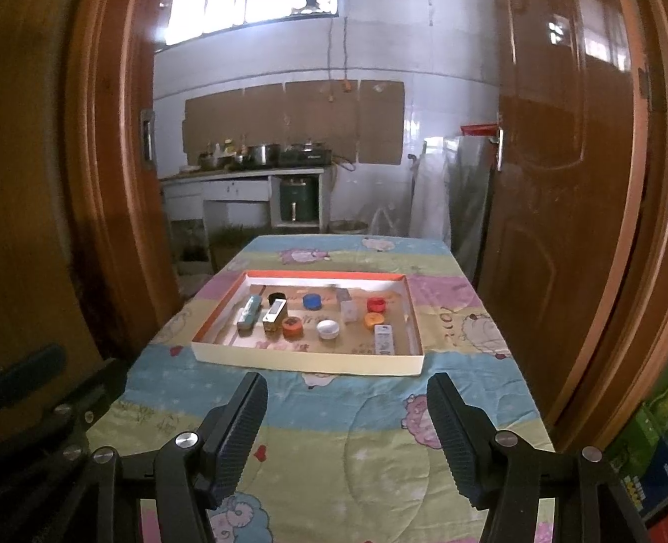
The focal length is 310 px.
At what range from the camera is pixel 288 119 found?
215.9cm

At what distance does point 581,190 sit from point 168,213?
7.703 ft

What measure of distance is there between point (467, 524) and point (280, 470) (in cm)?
17.6

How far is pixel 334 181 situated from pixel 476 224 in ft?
3.752

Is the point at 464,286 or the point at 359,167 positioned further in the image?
the point at 359,167

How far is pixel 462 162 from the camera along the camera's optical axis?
2.052 metres

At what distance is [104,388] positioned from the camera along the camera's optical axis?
3.97 inches

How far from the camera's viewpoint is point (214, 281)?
605mm

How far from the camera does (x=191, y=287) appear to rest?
143.3 centimetres

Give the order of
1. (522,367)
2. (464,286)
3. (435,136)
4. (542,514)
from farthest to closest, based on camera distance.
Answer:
(435,136)
(522,367)
(464,286)
(542,514)

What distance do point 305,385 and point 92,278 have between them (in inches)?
13.34

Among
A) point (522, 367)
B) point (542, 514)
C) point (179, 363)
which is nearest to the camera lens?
point (542, 514)

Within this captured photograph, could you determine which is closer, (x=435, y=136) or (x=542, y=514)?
(x=542, y=514)

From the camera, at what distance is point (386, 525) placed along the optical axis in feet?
0.610

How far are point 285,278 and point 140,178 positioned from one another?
316 mm

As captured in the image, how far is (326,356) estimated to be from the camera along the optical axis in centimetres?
35.3

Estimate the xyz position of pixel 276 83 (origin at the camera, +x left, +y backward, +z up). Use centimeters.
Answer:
(46.0, -205.7, 146.5)

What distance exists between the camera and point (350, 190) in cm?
230.9

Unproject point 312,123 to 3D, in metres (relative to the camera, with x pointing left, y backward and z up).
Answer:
(0.174, -2.159, 1.125)

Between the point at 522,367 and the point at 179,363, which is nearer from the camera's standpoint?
the point at 179,363

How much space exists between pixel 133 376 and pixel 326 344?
28.1cm

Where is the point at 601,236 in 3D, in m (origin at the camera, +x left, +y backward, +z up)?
(-0.533, -0.445, 0.085)

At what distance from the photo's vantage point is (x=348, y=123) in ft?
6.990
